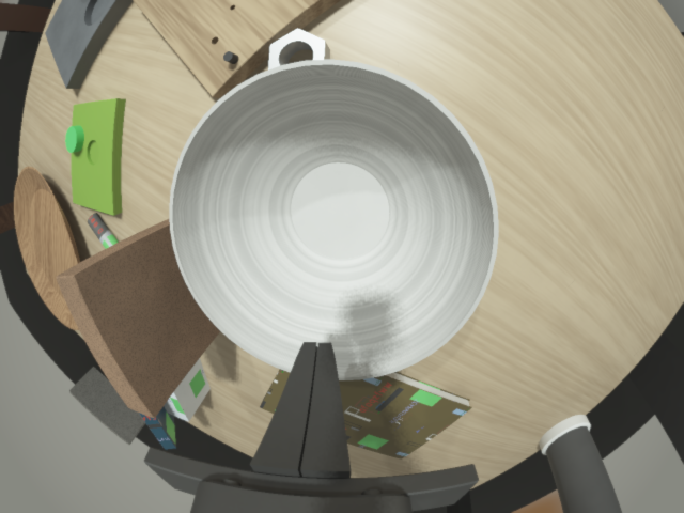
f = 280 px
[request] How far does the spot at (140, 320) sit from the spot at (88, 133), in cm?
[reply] 24
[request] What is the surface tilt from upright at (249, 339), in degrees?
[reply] 12
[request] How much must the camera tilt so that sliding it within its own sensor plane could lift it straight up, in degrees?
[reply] 66
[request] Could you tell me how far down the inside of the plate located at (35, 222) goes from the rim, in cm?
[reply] 2
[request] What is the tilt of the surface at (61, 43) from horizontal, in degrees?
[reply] 0
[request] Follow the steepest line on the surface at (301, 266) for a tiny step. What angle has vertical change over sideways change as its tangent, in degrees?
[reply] 47
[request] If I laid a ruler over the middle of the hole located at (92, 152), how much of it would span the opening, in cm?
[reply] 3
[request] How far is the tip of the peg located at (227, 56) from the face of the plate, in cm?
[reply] 1
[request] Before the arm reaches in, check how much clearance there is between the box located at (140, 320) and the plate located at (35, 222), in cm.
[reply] 19
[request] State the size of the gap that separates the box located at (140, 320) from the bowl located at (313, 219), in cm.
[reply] 3
